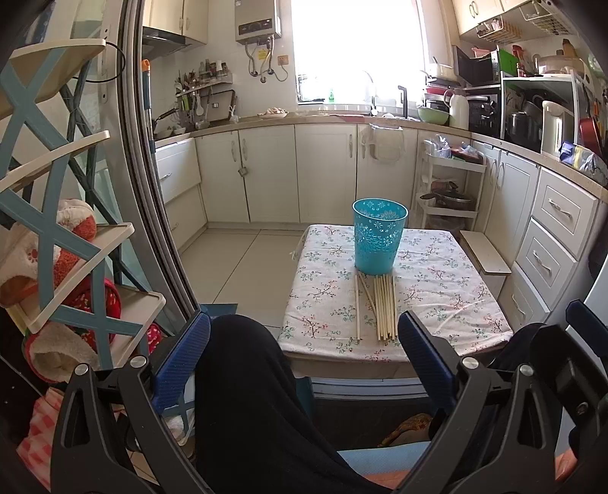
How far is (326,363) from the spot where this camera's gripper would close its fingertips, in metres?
0.31

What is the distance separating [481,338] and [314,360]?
34.3cm

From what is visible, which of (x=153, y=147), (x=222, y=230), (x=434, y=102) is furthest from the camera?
(x=222, y=230)

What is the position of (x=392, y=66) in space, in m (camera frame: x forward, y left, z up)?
(1.356, -0.718, 1.449)

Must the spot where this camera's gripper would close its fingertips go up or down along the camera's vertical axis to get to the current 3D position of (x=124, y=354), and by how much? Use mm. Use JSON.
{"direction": "down", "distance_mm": 144}

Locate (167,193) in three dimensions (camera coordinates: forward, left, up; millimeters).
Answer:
(1217, 814, 324)

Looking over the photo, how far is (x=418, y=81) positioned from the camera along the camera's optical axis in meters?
1.37

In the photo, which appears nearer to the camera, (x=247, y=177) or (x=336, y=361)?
(x=336, y=361)

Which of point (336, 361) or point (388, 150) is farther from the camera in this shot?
point (388, 150)

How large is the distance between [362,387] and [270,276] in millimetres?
772

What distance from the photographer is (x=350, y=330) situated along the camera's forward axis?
0.42 meters

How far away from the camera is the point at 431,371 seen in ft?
0.24

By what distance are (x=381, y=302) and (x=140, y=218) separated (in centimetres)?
54.9

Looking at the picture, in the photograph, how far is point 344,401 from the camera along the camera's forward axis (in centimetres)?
65.4

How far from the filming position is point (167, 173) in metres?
1.18

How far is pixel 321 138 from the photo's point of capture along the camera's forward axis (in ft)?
4.25

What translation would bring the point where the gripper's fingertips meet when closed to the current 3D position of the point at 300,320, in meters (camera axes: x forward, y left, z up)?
(0.318, 0.004, -0.112)

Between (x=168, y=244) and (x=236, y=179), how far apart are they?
112.0cm

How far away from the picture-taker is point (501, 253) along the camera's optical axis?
854 millimetres

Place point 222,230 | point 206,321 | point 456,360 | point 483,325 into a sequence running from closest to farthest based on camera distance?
1. point 456,360
2. point 206,321
3. point 483,325
4. point 222,230

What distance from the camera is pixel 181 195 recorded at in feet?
4.55

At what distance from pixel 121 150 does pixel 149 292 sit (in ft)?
0.98

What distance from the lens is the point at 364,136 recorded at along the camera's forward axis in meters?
1.22

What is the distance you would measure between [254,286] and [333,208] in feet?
2.38

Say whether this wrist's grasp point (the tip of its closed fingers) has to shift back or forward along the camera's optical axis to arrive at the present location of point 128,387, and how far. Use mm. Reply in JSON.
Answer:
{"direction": "back", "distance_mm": 83}

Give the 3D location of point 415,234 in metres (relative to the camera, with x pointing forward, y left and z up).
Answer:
(0.724, -0.381, 0.042)

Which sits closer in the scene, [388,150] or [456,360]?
[456,360]
